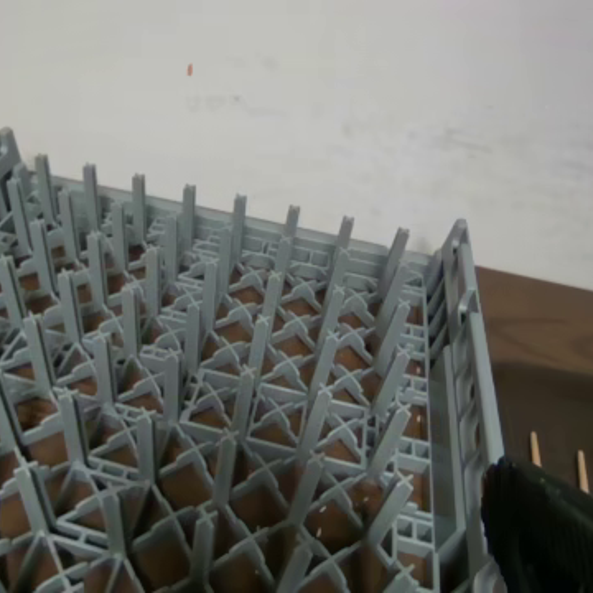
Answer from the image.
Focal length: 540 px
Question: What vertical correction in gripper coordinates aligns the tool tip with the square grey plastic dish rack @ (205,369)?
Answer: Down by 18.3 cm.

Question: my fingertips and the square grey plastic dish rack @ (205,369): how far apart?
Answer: 36.1 cm.

